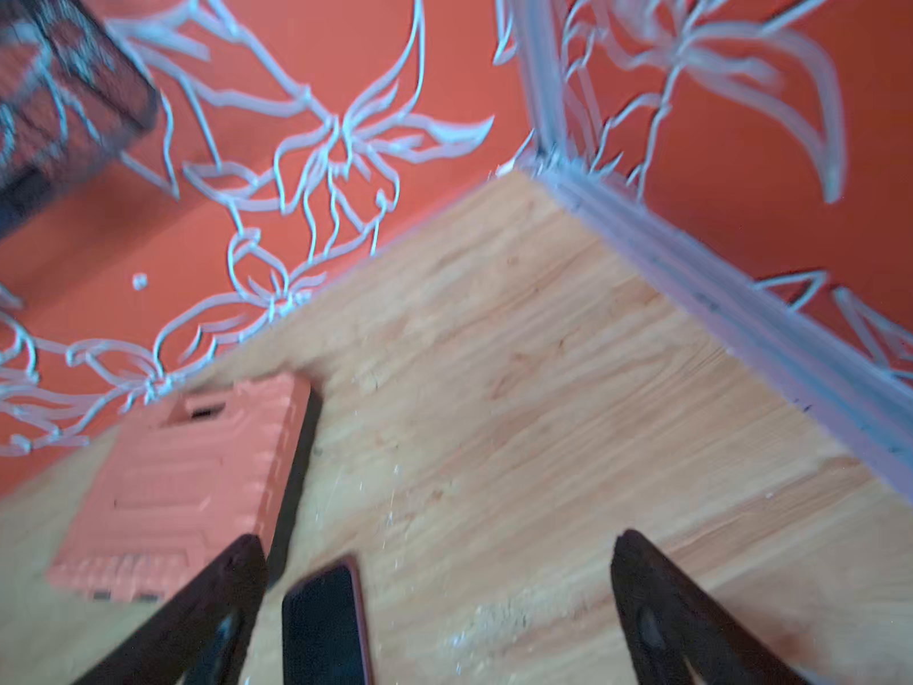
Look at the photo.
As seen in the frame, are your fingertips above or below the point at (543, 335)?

below

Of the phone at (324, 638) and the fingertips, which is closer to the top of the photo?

the fingertips

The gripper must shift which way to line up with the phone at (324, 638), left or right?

left

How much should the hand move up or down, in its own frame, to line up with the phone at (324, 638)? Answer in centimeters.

24.6 cm down

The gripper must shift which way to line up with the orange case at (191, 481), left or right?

left

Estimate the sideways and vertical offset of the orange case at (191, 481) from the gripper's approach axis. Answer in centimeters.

24.4 cm left, 19.8 cm down

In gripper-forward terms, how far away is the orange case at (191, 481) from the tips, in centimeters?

about 20.9 cm

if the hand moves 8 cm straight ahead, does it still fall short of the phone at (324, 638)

yes

